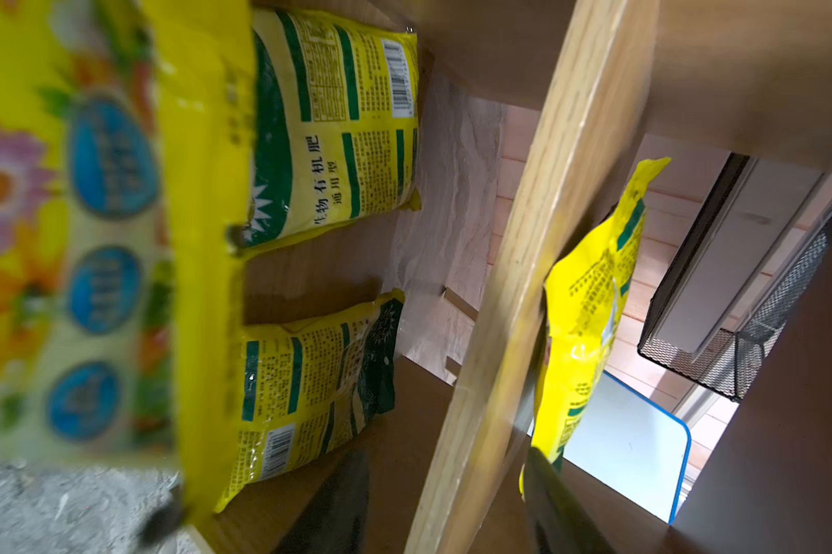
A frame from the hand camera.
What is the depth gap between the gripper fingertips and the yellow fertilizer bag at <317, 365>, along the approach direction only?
It's 11 centimeters.
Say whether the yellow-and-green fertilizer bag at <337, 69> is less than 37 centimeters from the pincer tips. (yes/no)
Yes.
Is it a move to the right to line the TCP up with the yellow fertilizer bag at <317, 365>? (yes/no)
No.
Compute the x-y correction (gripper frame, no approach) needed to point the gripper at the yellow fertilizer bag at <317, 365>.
It's 9 centimeters to the left and 6 centimeters down.
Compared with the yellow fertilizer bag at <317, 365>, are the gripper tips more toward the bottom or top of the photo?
The gripper tips are closer to the bottom edge than the yellow fertilizer bag at <317, 365>.
